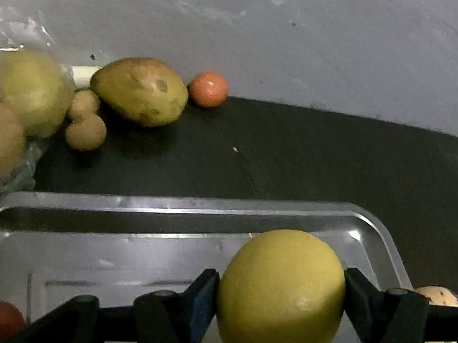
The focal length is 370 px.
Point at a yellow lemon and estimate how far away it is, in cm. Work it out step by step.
Pixel: (280, 300)
Opposite edges: (216, 300), (342, 304)
Size in pixels = sqrt((342 - 216)^2 + (304 - 300)^2) = 126 px
True size: about 4.7 cm
Distance from the camera = focal length * true size / size in pixels = 370 * 4.7 / 126 = 13.8 cm
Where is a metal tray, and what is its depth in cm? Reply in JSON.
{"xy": [161, 204], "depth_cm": 23.1}
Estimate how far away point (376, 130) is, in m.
0.409
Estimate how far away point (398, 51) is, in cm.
35.3
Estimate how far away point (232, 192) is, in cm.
27.8
